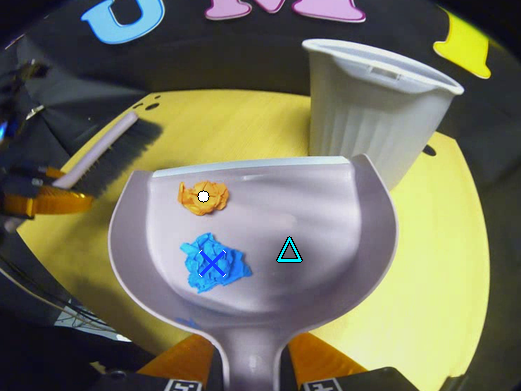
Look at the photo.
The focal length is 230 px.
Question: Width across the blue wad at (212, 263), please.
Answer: around 4.1 centimeters

